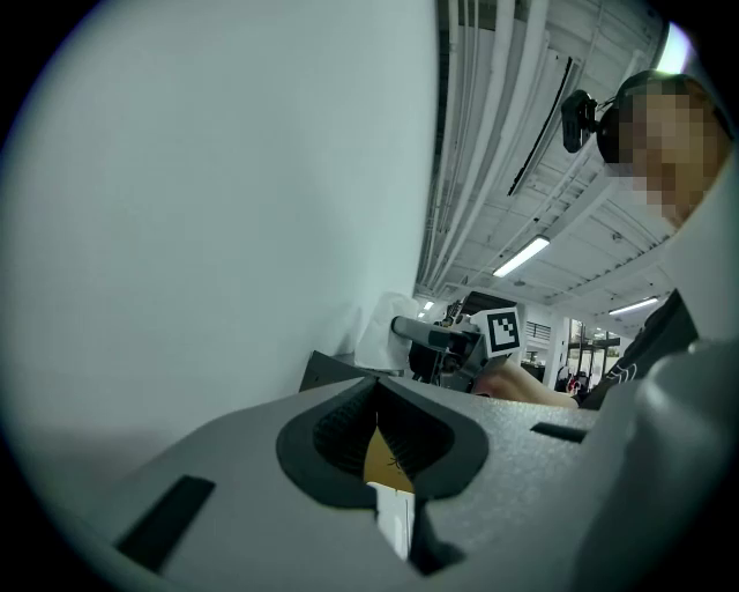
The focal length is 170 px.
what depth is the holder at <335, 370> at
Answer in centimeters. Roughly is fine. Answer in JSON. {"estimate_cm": 16}
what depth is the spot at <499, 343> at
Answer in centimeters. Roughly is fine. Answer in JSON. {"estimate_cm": 20}
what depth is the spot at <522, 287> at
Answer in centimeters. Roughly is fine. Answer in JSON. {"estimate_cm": 283}
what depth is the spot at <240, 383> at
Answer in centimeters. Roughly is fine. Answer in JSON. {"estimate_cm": 9}
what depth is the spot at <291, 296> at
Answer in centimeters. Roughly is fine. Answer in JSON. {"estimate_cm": 13}
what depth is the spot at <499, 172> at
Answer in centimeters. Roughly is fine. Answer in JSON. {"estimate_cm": 109}
